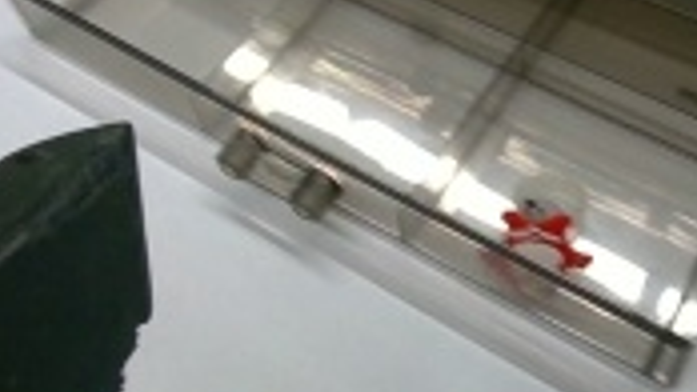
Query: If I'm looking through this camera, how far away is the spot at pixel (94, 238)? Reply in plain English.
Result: The depth is 81mm.
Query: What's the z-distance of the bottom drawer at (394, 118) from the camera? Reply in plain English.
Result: The bottom drawer at (394, 118) sits about 262mm away.
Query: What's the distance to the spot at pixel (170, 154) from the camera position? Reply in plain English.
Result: 267mm, roughly.
